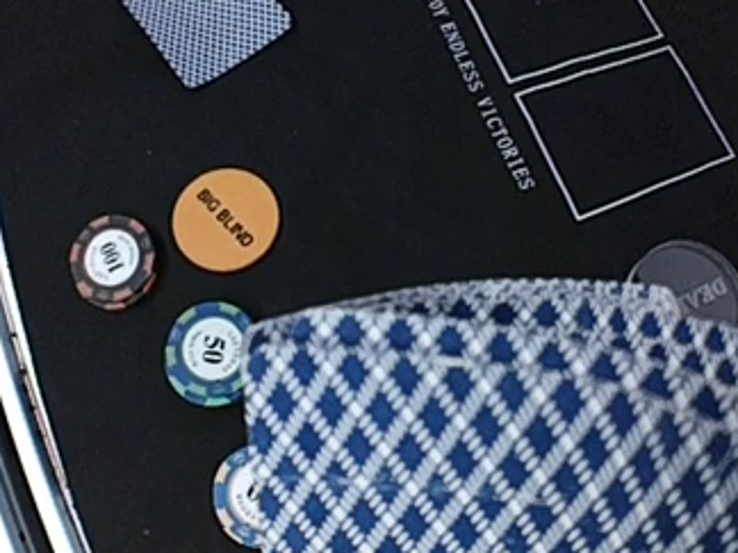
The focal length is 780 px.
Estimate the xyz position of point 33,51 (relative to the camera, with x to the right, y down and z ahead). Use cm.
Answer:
(-17.8, -11.4, 36.9)

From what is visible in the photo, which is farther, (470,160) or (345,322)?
(470,160)

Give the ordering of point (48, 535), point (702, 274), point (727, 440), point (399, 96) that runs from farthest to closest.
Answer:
point (399, 96) → point (702, 274) → point (48, 535) → point (727, 440)

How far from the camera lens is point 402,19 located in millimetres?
378

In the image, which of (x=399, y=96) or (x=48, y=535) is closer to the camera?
(x=48, y=535)

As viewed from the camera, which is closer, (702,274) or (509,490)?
(509,490)

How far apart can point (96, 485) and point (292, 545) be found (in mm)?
281

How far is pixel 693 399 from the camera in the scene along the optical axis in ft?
0.149

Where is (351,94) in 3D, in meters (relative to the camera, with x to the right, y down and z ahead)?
(-0.009, -0.087, 0.365)

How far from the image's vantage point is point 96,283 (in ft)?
1.080

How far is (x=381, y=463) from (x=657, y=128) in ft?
1.147

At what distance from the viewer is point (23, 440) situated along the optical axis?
32.3cm

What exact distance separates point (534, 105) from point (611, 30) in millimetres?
67

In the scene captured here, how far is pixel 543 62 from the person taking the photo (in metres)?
0.372

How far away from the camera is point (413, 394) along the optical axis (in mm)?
54

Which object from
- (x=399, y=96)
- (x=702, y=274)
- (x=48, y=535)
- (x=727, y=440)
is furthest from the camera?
(x=399, y=96)

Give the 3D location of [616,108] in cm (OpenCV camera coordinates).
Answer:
(12.2, -8.4, 36.6)

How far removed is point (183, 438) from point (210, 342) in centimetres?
4.3

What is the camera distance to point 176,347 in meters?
0.316

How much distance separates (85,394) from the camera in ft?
1.056

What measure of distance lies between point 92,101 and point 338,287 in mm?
155

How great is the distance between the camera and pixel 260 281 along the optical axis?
0.339m

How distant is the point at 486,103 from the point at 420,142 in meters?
0.039
